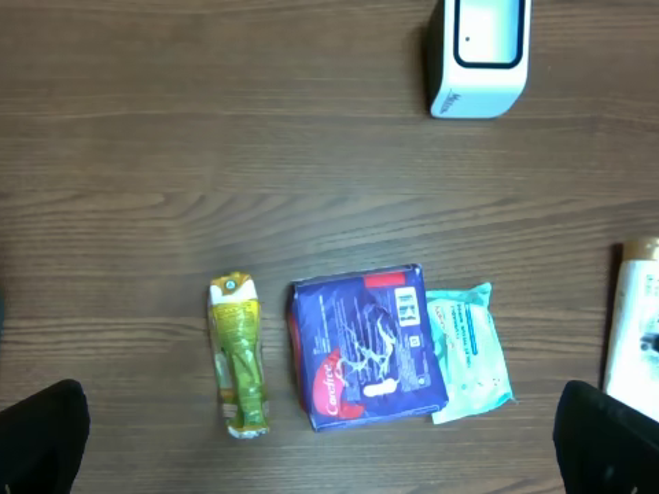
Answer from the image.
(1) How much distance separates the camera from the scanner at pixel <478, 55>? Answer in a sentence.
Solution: Relative to the camera, the scanner at pixel <478, 55> sits at a depth of 443 millimetres.
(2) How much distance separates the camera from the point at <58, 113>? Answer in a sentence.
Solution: Relative to the camera, the point at <58, 113> sits at a depth of 444 millimetres.
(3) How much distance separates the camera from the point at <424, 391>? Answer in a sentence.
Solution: Relative to the camera, the point at <424, 391> sits at a depth of 384 millimetres.
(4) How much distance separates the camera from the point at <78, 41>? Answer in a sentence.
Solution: Relative to the camera, the point at <78, 41> sits at a depth of 462 millimetres.
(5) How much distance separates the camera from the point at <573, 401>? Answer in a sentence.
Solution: Relative to the camera, the point at <573, 401> sits at a depth of 85 millimetres.
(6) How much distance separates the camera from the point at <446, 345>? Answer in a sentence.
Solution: Relative to the camera, the point at <446, 345> sits at a depth of 419 millimetres.
